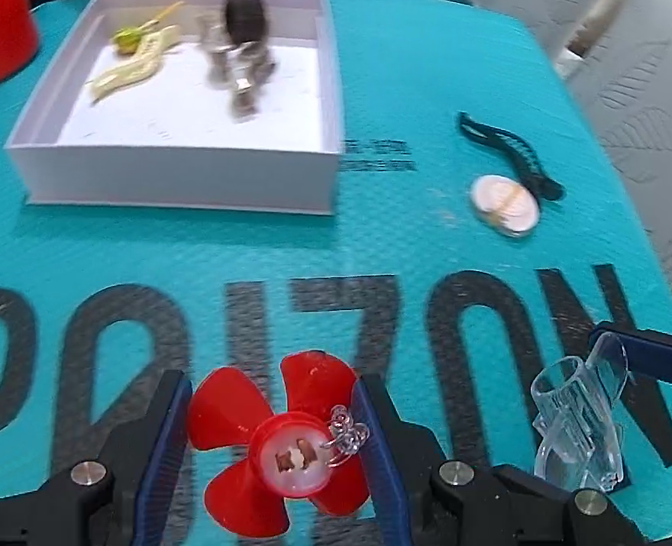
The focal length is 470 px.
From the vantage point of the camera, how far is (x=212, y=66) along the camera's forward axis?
0.38 meters

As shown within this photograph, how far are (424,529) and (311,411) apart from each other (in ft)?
0.16

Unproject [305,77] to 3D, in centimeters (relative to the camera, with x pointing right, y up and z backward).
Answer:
(-2.3, 17.2, -38.9)

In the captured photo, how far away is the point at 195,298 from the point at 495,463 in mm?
205

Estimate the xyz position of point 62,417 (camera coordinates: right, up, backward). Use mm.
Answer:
(-149, -82, -220)

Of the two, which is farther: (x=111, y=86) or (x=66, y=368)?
(x=111, y=86)

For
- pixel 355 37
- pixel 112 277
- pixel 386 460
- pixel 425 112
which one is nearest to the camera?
pixel 386 460

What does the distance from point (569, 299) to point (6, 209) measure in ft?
1.38

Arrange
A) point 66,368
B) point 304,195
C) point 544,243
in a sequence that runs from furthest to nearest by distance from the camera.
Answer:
point 544,243 > point 304,195 > point 66,368

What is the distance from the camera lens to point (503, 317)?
0.993 ft

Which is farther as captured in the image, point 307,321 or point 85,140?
point 85,140

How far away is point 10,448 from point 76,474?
19.8 centimetres

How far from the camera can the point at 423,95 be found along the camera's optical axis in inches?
15.96

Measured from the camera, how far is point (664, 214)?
43.6 centimetres

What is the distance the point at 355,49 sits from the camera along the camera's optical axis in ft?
1.39

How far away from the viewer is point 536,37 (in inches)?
26.75

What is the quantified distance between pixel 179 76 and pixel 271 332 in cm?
24.8

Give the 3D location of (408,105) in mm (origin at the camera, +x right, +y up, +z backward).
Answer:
(68, 147, -396)

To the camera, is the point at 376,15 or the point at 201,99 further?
the point at 376,15

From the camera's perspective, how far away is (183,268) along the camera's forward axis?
0.921 feet

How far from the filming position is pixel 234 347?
10.28 inches

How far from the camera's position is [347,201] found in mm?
327

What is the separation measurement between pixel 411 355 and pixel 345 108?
0.22 meters
